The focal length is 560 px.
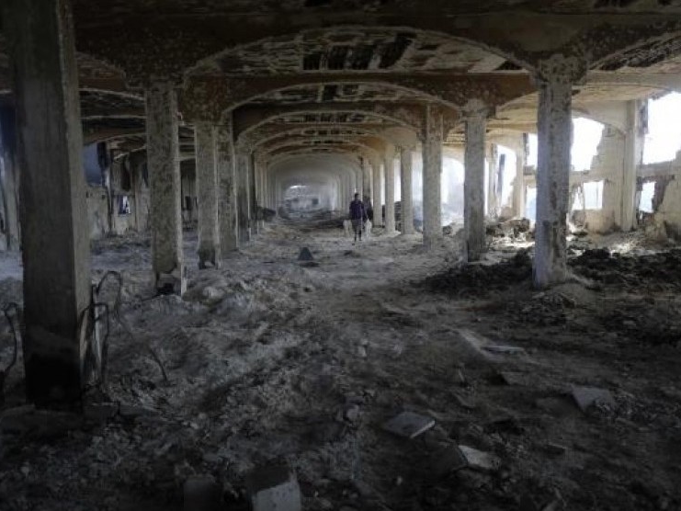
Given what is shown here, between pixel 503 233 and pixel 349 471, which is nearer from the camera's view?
pixel 349 471

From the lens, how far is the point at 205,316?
25.9ft

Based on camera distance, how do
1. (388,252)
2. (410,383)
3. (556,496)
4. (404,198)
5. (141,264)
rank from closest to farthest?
(556,496), (410,383), (141,264), (388,252), (404,198)

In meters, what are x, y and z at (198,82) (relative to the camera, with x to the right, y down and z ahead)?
(-3.16, -3.86, 12.46)

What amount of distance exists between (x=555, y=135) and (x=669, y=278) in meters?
3.38

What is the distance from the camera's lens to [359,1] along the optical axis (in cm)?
799

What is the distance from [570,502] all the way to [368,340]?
3621 millimetres

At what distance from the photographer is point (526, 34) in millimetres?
8865

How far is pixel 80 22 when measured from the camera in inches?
330

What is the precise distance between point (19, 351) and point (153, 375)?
1.99 meters

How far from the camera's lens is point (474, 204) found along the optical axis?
13.1 m

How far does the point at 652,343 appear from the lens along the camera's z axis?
6.22m

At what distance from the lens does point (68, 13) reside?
13.6ft

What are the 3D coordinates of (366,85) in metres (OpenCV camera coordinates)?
(0.60, -3.96, 13.11)

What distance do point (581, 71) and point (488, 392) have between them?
6.42 metres

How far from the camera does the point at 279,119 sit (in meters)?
18.9

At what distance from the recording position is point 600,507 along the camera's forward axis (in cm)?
304

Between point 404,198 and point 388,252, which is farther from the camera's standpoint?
point 404,198

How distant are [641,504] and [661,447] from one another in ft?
2.62

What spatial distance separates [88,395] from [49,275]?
94 centimetres

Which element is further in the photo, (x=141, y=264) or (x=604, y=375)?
(x=141, y=264)

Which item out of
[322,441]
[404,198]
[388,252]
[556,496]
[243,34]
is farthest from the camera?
[404,198]

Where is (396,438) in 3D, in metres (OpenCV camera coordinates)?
(0.39, 1.28, 3.92)
